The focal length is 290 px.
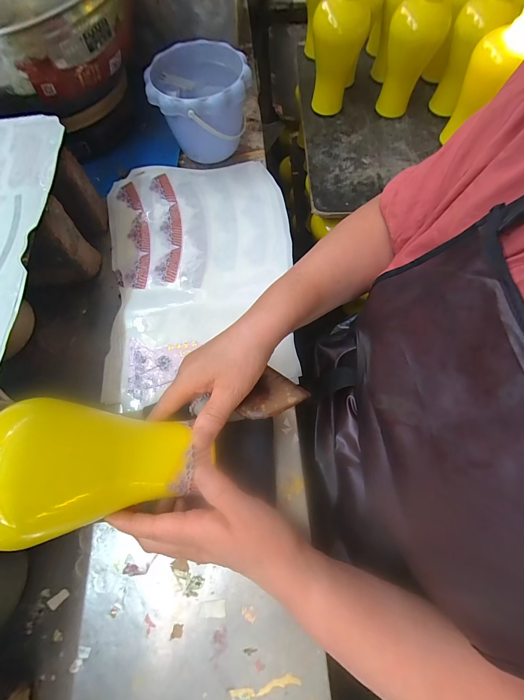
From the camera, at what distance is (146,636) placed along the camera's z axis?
299 millimetres

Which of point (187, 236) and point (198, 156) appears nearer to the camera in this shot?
point (187, 236)

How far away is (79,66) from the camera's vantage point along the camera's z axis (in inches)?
14.97

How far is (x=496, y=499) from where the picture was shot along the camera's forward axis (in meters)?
0.165

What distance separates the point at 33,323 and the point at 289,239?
0.390m

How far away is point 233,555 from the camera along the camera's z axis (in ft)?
0.741

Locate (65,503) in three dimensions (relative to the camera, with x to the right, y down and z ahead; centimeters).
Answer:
(-14.0, 10.9, 20.9)

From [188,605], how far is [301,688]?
13.0 cm

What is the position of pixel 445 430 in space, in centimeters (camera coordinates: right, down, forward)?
(12.0, 5.2, 19.2)

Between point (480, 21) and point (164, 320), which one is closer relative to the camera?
point (164, 320)

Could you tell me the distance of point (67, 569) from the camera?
1.056 feet

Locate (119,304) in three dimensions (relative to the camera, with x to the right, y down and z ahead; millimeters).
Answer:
(-208, -66, 428)

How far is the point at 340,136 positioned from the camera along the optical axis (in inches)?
26.14

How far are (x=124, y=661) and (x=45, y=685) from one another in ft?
0.257

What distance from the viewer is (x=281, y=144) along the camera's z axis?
111.7 centimetres

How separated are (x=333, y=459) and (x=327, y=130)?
715 millimetres

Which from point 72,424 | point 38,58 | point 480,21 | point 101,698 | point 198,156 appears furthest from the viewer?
point 480,21

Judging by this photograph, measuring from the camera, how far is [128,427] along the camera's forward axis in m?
0.257

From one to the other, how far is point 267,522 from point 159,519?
0.087 metres

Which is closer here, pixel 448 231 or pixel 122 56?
pixel 448 231

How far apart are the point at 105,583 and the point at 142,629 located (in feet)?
0.195

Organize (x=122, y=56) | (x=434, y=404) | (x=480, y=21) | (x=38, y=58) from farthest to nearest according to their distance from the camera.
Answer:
(x=480, y=21) > (x=122, y=56) > (x=38, y=58) > (x=434, y=404)

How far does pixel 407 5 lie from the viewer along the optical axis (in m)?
0.547
